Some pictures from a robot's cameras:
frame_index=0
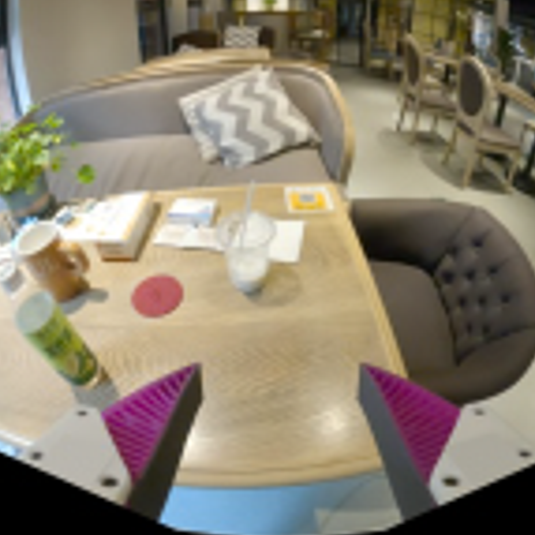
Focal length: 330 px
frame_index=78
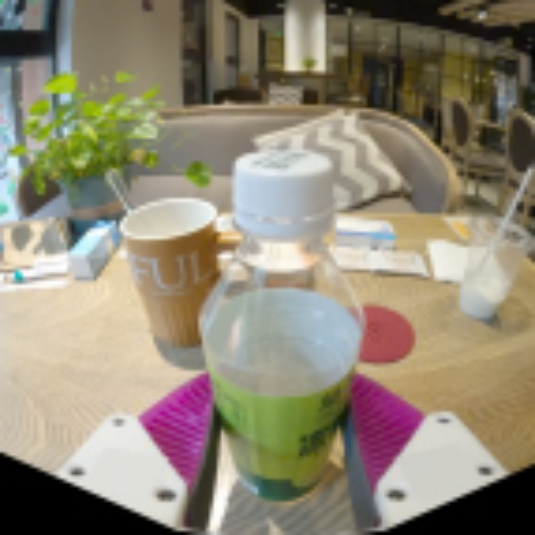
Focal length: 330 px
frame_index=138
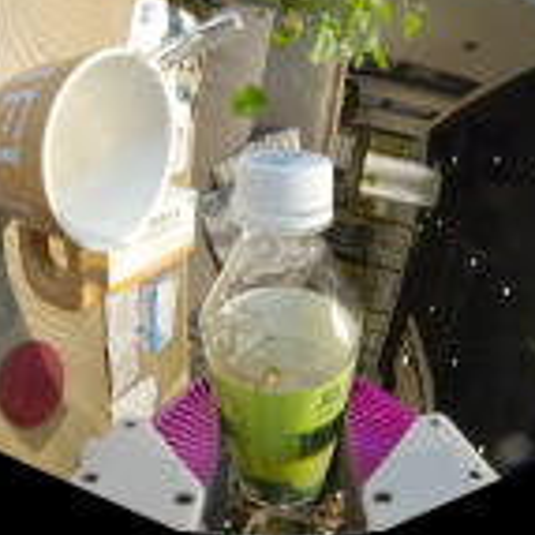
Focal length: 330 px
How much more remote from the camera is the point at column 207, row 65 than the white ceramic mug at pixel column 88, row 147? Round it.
Around 0.6 meters.
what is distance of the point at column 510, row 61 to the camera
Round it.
Around 1.7 meters.
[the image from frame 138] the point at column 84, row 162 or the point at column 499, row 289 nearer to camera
The point at column 84, row 162.
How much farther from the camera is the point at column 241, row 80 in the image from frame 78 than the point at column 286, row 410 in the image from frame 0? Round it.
4.6 meters.
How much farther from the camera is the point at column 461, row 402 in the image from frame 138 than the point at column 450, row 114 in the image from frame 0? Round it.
0.8 meters.
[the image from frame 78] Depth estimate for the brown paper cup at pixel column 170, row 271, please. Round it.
Around 0.3 meters.
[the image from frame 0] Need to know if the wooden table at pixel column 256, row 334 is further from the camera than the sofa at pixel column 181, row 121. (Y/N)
N.
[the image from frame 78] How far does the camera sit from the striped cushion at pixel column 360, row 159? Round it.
Around 1.2 meters.
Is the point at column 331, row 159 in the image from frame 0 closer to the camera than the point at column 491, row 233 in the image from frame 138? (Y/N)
Y.
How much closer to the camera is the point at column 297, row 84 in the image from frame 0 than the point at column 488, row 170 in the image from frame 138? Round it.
1.8 meters.
